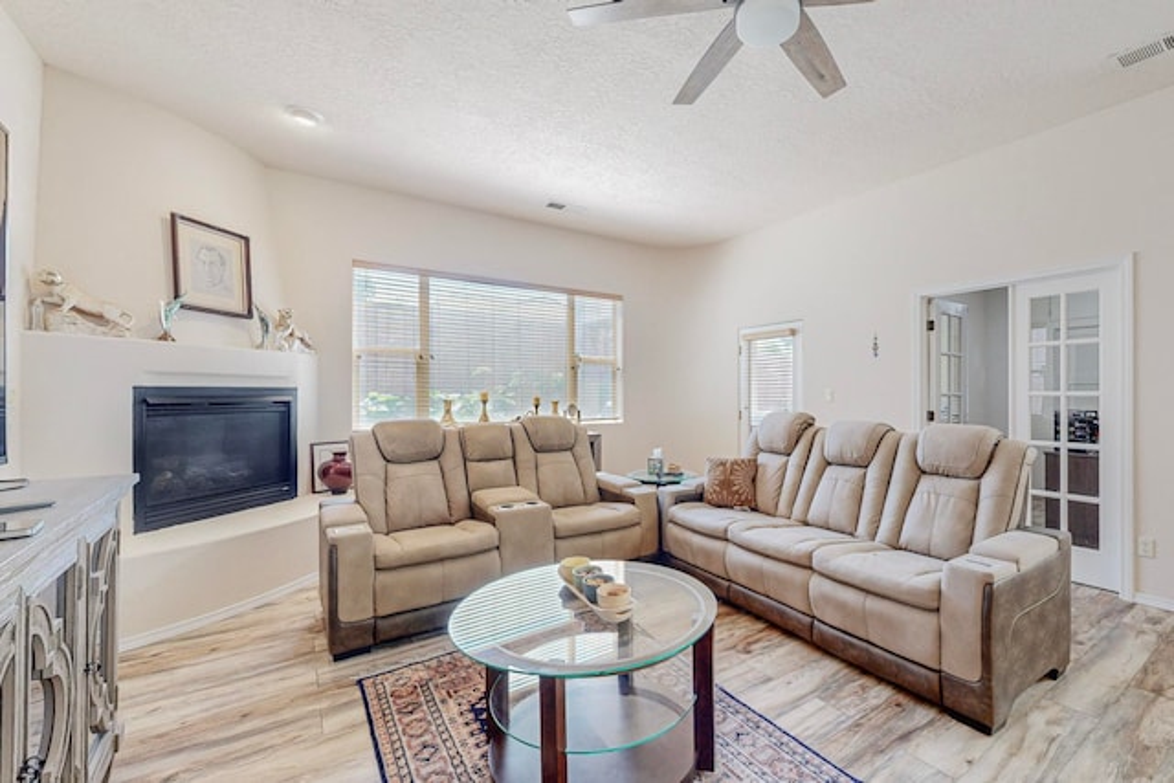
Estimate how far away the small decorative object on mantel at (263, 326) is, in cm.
361.3
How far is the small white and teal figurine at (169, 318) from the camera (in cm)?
297.9
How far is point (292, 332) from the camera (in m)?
3.688
